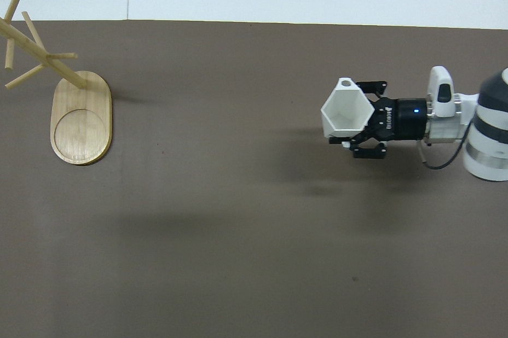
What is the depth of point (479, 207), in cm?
84.9
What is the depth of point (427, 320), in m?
0.83
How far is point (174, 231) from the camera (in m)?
0.84
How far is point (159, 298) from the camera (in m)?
0.84
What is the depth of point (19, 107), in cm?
87.5
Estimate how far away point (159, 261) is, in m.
0.84
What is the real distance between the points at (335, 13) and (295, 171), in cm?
39.1
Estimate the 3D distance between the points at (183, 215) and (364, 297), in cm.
44.9
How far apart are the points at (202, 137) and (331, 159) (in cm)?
30.5
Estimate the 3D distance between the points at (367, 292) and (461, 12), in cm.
69.8
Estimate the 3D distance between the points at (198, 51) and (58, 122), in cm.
35.9
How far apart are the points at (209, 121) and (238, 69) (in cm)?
14.1
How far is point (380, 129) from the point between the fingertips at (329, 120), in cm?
9.7
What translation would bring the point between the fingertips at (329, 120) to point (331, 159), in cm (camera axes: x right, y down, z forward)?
2.0, 6.1, 14.7
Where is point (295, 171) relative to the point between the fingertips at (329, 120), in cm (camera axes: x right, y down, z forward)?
-6.2, 8.7, 14.5
